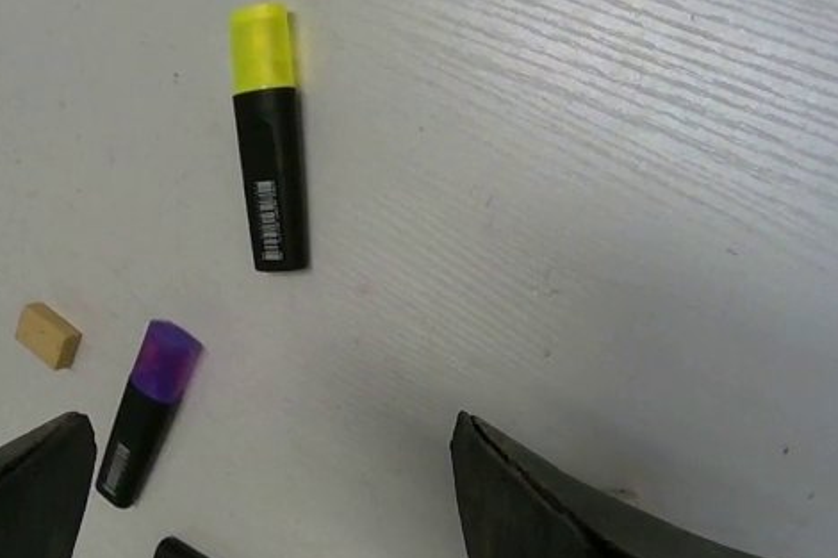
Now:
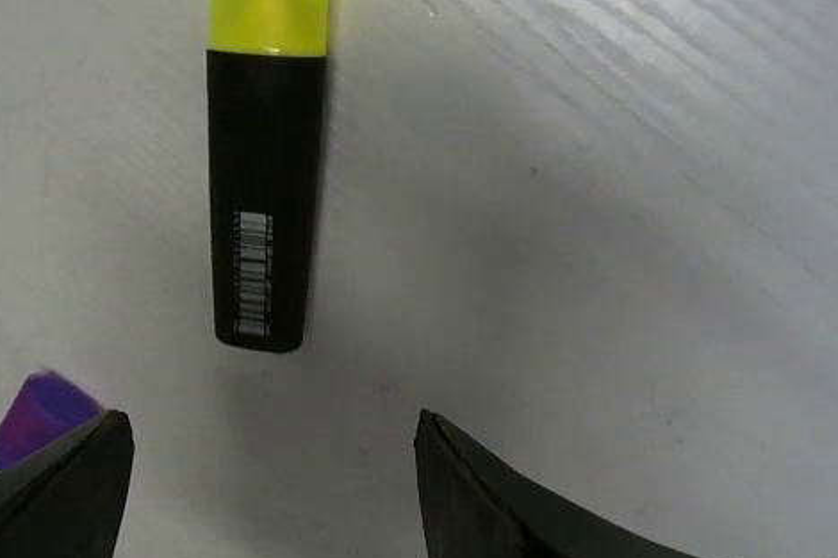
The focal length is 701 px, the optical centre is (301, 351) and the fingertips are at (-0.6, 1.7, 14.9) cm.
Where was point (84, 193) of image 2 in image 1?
[182, 200]
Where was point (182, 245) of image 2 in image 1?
[236, 221]
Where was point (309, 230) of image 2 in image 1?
[301, 193]
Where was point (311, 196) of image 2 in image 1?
[298, 171]
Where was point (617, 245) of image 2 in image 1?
[480, 163]
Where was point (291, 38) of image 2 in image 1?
[274, 79]
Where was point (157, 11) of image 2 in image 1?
[213, 87]
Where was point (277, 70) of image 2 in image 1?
[268, 98]
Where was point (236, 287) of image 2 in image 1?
[260, 231]
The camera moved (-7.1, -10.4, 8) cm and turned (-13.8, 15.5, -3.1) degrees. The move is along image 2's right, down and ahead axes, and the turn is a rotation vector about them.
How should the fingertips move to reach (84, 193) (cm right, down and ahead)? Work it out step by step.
In image 1: (182, 200)
Lens distortion: small
With the camera's turn undone = (182, 200) rotated by (13.8, -15.5, 3.1) degrees = (-35, -29)
Disparity in y = -29 - 193 = -222 px
Pixels from centre = -29 - 351 = -380 px
Depth = (focal length × move down - pixels from centre × move ahead) / disparity = (701 × (-10.4) - (-380) × 8) / (-222) = (-7290.4 - (-3040)) / (-222) = -4250.4 / (-222) = 19.1 cm
Right of the camera = (x - centre x) × depth / focal length = (84 - 301) × 19.1 / 701 = -5.9 cm
Down from the camera = (y - centre y) × depth / focal length = (193 - 351) × 19.1 / 701 = -4.3 cm
From the fingertips = (right, down, depth) - fingertips = (-5.9, -4.3, 19.1) - (-0.6, 1.7, 14.9) = (-5.3, -6.0, 4.2) cm
Would closing now pinch that exact spot? no
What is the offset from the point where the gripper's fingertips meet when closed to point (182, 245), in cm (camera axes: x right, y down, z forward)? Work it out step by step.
In image 1: (236, 221)
Lens distortion: small
With the camera's turn undone = (236, 221) rotated by (13.8, -15.5, 3.1) degrees = (33, 8)
Disparity in y = 8 - 245 = -237 px
Pixels from centre = 8 - 351 = -343 px
Depth = (focal length × move down - pixels from centre × move ahead) / disparity = (701 × (-10.4) - (-343) × 8) / (-237) = (-7290.4 - (-2744)) / (-237) = -4546.4 / (-237) = 19.2 cm
Right of the camera = (x - centre x) × depth / focal length = (182 - 301) × 19.2 / 701 = -3.3 cm
Down from the camera = (y - centre y) × depth / focal length = (245 - 351) × 19.2 / 701 = -2.9 cm
From the fingertips = (right, down, depth) - fingertips = (-3.3, -2.9, 19.2) - (-0.6, 1.7, 14.9) = (-2.7, -4.6, 4.3) cm
Would closing now pinch that exact spot? no
